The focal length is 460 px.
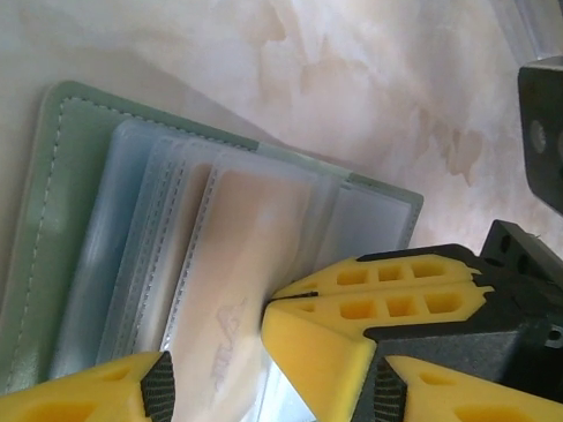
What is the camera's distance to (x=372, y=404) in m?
0.12

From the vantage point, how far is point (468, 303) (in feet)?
0.40

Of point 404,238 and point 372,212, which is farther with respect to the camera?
point 404,238

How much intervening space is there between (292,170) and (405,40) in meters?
0.07

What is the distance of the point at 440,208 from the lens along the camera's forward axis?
0.23 meters

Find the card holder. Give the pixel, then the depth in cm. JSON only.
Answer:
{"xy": [66, 194], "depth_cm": 9.5}

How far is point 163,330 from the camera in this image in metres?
0.11

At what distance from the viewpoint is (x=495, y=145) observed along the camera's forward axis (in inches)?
10.23

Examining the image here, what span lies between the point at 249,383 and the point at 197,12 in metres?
0.11

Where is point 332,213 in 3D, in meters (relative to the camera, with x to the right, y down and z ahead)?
(0.018, 0.001, 0.158)

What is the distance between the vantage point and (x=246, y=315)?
0.449 ft

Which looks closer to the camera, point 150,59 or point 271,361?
point 150,59

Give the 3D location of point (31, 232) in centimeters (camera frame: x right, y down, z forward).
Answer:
(-5.2, 0.4, 9.3)

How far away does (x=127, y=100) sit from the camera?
100 mm

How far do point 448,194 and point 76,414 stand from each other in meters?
0.20

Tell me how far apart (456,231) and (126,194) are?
202mm

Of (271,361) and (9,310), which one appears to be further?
(271,361)

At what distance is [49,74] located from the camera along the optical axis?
88 millimetres
